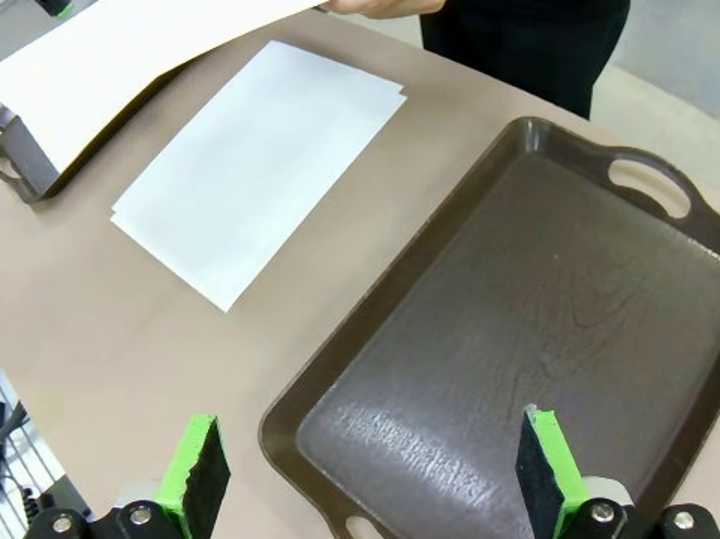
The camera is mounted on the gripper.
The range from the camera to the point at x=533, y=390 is 40 cm.
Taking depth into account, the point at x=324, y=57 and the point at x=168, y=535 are 64 cm apart.
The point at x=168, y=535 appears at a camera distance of 9 cm.
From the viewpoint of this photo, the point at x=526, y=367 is 40 cm away.
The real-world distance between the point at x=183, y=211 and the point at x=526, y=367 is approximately 41 cm.
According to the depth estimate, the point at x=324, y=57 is 65 cm from the camera.
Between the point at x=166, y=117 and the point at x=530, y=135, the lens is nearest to the point at x=530, y=135.
